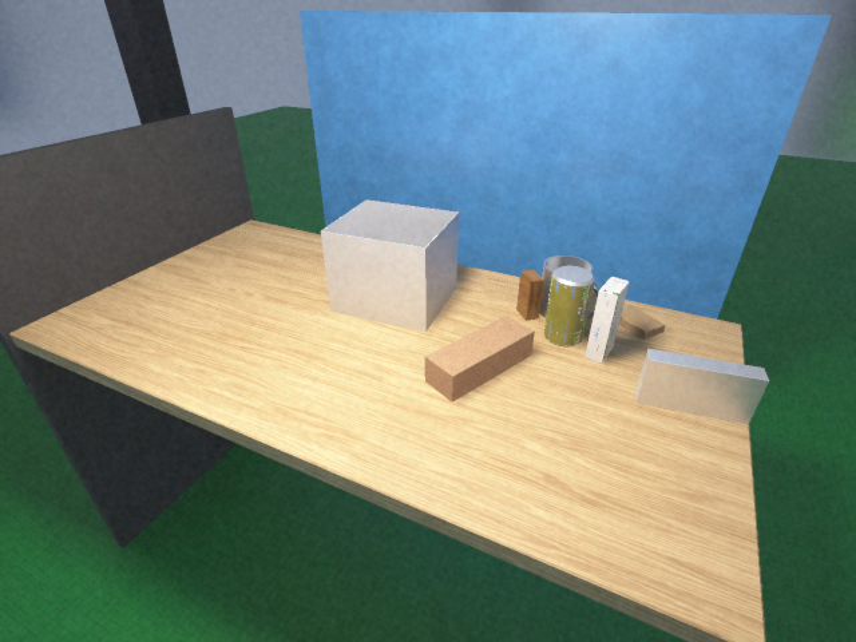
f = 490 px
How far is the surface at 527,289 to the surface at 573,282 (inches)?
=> 5 inches
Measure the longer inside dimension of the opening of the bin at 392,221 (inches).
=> 7 inches
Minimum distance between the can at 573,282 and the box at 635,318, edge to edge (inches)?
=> 3 inches
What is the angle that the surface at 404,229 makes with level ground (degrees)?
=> 90 degrees
